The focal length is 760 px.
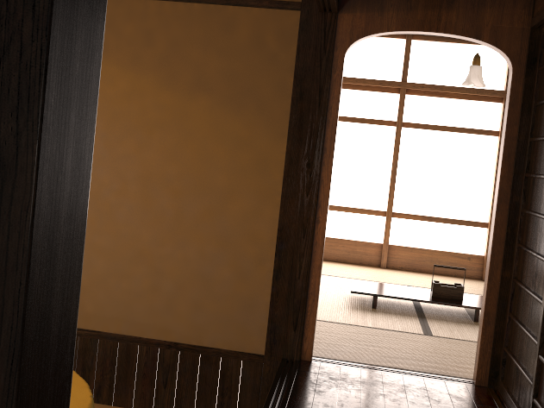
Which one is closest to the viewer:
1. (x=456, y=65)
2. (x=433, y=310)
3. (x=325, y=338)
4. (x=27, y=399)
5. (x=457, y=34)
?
(x=27, y=399)

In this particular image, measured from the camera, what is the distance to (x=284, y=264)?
14.6ft

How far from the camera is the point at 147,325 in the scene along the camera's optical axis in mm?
4567

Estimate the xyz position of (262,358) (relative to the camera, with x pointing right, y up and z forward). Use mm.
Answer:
(-57, -900, 4492)

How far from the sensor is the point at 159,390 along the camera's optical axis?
15.0 ft

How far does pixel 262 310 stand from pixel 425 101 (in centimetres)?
886

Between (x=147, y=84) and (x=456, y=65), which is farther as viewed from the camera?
(x=456, y=65)

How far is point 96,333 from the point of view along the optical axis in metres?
4.60

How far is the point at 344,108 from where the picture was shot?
12697 mm

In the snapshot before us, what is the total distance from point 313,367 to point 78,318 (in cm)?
145

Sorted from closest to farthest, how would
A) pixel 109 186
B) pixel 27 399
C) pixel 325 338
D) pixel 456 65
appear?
pixel 27 399 → pixel 109 186 → pixel 325 338 → pixel 456 65

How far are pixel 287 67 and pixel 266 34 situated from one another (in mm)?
229

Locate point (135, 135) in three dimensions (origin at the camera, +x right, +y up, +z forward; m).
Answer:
(-0.81, 0.40, 4.50)

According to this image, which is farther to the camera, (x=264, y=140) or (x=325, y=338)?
(x=325, y=338)

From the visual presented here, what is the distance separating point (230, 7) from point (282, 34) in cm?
34

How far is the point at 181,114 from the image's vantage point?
14.6ft

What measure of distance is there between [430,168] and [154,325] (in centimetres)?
883

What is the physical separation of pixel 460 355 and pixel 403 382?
2.91ft

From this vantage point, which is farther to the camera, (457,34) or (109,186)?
(109,186)

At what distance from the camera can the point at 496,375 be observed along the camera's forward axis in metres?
4.34

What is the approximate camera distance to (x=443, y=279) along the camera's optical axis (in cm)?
819

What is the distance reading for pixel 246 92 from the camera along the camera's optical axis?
441 centimetres

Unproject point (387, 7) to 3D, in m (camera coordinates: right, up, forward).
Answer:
(0.65, 1.10, 4.29)
